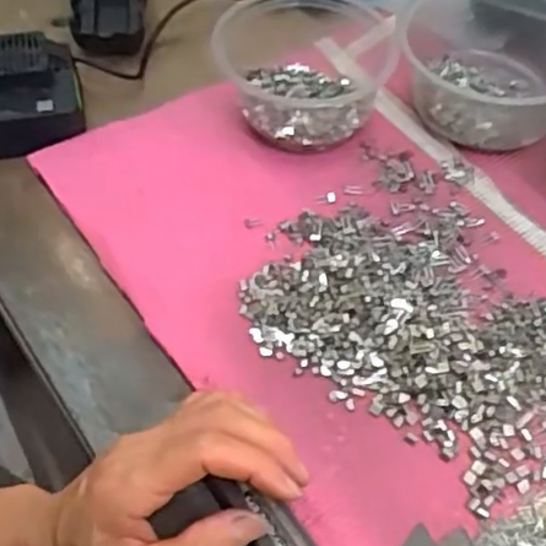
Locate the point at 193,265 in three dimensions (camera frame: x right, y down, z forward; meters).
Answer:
(-0.046, -0.004, 0.470)

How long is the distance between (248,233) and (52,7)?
267mm

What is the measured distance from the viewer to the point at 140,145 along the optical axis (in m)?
0.53

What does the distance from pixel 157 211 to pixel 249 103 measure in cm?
9.3

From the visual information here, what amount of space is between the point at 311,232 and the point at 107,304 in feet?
0.42

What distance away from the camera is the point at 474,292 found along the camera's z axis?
0.45 meters

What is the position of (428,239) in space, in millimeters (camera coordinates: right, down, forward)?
(98, -21, 473)

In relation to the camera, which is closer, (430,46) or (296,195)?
(296,195)

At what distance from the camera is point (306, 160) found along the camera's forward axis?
1.704 ft

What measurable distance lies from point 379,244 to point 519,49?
22.7 cm

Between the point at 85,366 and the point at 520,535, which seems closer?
the point at 520,535

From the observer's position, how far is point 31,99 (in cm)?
52.2

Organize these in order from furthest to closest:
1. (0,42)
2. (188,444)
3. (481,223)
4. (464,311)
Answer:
(0,42) → (481,223) → (464,311) → (188,444)

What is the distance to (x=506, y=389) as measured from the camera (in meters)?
0.41

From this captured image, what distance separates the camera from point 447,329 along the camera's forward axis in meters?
0.43

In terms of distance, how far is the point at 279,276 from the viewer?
460 millimetres

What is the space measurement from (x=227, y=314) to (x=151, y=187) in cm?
10.9

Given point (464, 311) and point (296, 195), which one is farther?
point (296, 195)

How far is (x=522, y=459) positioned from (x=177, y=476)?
18.0 cm

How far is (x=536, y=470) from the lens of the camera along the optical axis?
0.38 metres

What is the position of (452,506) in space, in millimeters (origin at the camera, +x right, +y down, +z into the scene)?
(90, 118, 374)

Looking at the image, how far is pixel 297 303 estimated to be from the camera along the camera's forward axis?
1.456 ft

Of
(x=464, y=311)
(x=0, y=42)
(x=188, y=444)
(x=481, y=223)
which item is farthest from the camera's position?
(x=0, y=42)
